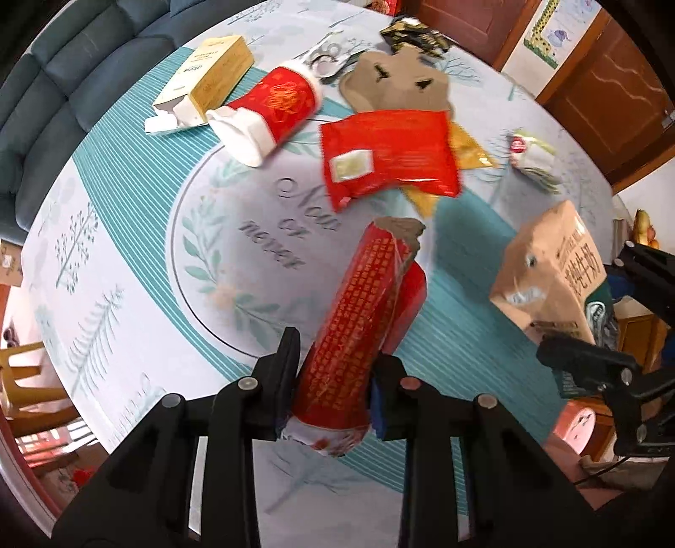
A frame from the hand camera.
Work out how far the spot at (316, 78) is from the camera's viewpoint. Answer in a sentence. Seen from the camera, the spot at (316, 78) lies at a depth of 15.7 cm.
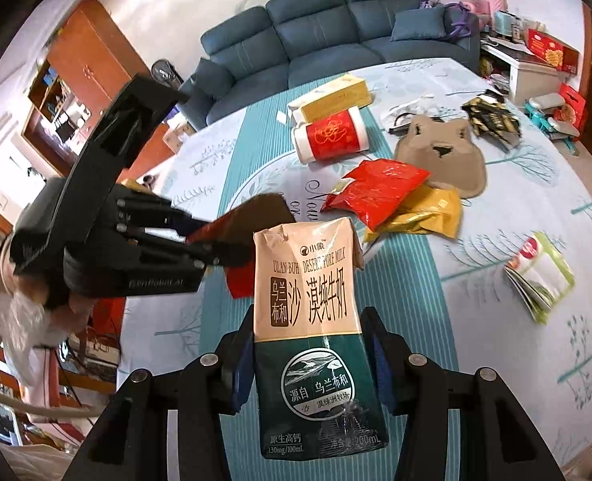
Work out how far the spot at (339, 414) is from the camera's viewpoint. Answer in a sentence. Seen from the camera, the spot at (339, 414) lies at a depth of 7.3 cm.
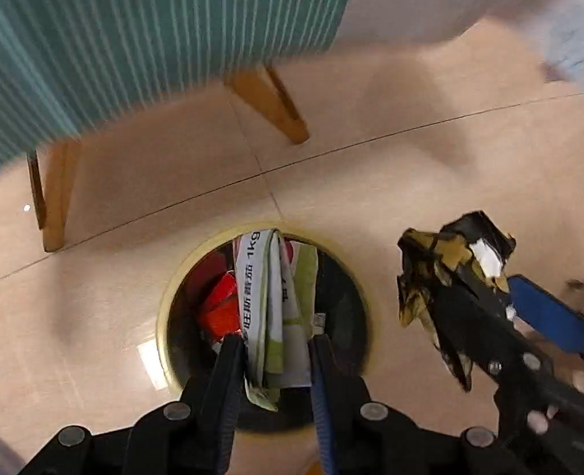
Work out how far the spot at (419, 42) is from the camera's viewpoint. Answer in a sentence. Seen from the camera, the spot at (419, 42) lies at a depth of 15.8 cm.
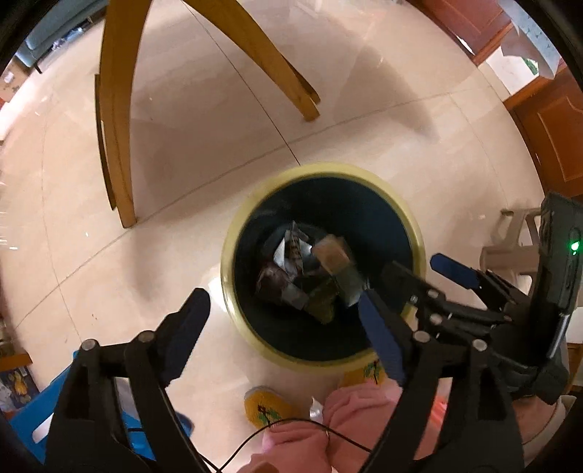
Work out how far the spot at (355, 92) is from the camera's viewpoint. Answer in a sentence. Seen from the camera, the spot at (355, 92) lies at a depth of 56.4 cm.
